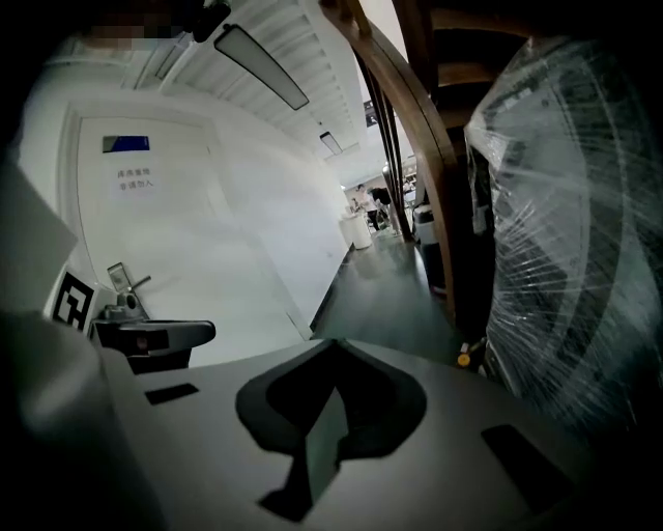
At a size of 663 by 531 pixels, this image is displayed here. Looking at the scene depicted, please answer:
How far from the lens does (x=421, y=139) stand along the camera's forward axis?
53.8cm

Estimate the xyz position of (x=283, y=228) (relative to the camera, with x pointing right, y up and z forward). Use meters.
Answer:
(-0.521, 0.363, 1.482)

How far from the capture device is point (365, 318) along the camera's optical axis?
1.333m

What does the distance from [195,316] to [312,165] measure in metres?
3.249

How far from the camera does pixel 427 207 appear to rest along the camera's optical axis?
1.050 meters

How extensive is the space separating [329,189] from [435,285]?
326.4cm

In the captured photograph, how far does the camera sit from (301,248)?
67.45 inches

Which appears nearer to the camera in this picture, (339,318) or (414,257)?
(339,318)

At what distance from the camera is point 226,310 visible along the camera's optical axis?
0.759 meters

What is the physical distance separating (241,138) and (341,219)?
2783mm

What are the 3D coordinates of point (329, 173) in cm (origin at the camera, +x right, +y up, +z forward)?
(-17.0, 262.6, 409.8)

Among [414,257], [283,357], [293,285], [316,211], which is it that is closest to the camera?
[283,357]

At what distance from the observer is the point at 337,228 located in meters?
3.201

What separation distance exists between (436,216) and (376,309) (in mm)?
957

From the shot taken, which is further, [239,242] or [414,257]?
[414,257]

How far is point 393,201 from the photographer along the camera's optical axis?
244.7cm

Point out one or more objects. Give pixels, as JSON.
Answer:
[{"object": "blue plate", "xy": [127, 144]}, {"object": "printed notice", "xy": [136, 184]}]

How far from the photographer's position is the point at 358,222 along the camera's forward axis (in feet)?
10.620
